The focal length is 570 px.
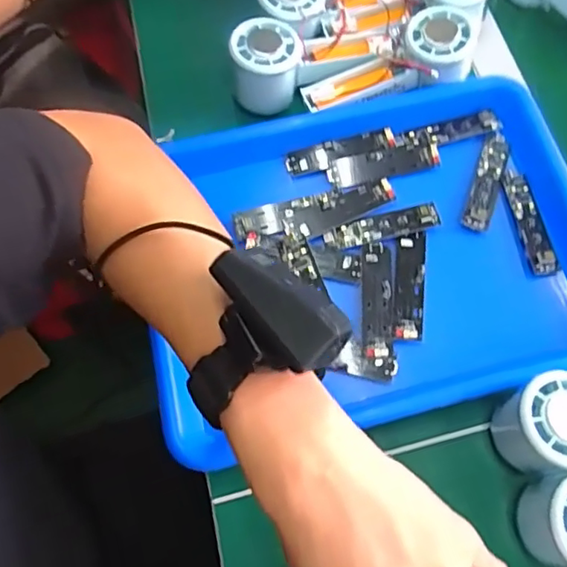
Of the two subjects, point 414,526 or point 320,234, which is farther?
point 320,234

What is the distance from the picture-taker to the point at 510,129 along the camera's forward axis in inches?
18.42

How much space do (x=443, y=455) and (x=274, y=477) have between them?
17.7 centimetres

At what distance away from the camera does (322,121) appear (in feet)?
1.542

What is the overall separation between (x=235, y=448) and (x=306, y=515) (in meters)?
0.045

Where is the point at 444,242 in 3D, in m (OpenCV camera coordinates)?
(0.128, -0.033, 0.443)

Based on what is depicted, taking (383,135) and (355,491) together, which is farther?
(383,135)

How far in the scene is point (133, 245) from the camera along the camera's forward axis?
316 millimetres

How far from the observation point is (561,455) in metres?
0.333

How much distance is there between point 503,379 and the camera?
1.246 ft

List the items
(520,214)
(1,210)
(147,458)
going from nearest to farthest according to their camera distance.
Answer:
1. (1,210)
2. (520,214)
3. (147,458)

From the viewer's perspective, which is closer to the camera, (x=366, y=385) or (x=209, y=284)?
(x=209, y=284)

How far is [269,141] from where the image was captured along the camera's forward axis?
47.5 cm

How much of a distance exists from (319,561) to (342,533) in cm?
1.5

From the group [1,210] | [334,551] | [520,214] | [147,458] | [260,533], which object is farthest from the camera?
[147,458]

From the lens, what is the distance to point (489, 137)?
471 mm

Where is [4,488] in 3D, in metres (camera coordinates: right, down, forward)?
(-0.140, 0.103, 0.309)

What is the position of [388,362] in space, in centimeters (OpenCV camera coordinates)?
(7.6, 5.7, 40.8)

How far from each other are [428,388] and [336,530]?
0.159 meters

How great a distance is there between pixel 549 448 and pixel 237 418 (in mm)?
193

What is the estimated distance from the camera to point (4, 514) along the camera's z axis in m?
0.298

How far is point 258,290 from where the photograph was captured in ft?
0.864

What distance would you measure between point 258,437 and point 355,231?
222mm
